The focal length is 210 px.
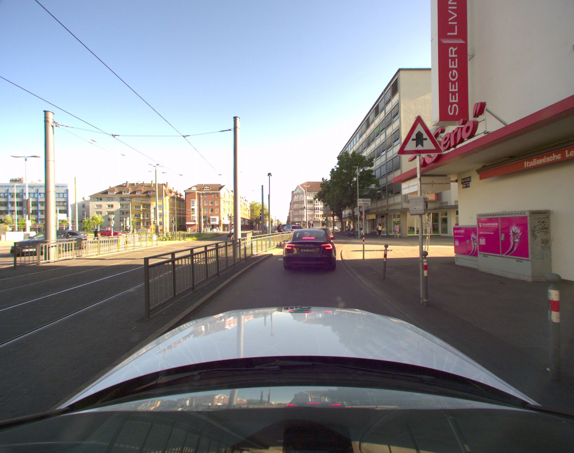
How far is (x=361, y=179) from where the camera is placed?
95.3 ft

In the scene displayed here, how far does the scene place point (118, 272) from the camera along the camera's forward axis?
23.0 ft

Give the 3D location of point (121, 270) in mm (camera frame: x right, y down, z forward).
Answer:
(-5750, 1516, 7275)

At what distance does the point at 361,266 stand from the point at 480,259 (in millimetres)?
3442

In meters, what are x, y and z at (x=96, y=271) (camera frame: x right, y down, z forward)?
(-6.52, 1.52, 7.21)

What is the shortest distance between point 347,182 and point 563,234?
28.1 m

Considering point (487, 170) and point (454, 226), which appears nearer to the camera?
point (487, 170)

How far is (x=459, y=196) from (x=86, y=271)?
520 inches

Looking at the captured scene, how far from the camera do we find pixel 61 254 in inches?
366

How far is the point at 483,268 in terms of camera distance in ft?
21.1

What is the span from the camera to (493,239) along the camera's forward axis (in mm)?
6095

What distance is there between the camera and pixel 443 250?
12.0m

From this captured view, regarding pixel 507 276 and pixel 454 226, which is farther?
pixel 454 226

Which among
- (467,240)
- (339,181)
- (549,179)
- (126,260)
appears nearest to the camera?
(549,179)

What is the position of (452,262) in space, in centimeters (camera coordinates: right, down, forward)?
(604, 137, 806)

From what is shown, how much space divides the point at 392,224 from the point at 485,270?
75.5 feet

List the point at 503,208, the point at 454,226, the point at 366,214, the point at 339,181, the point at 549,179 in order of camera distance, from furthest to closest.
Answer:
1. the point at 366,214
2. the point at 339,181
3. the point at 454,226
4. the point at 503,208
5. the point at 549,179

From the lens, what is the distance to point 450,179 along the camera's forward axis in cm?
909

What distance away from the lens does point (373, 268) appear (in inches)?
290

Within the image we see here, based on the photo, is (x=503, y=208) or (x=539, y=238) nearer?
(x=539, y=238)

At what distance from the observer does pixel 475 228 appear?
680 cm

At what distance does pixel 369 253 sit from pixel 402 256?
184 cm

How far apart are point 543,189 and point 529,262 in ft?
6.05
